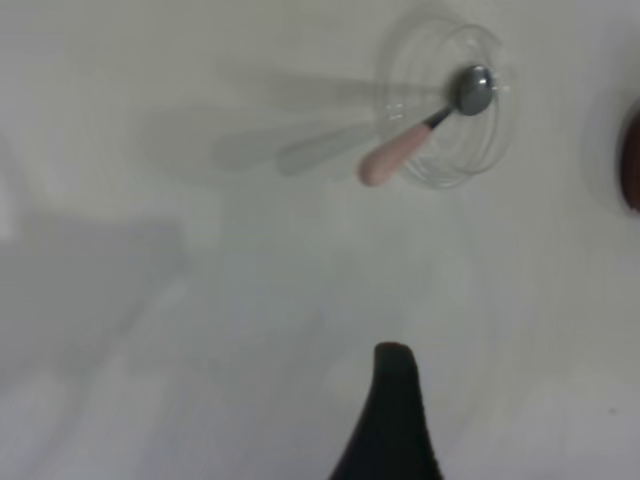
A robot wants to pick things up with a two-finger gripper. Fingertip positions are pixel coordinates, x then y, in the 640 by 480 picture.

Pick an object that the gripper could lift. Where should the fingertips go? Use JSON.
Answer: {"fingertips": [[367, 108], [386, 189]]}

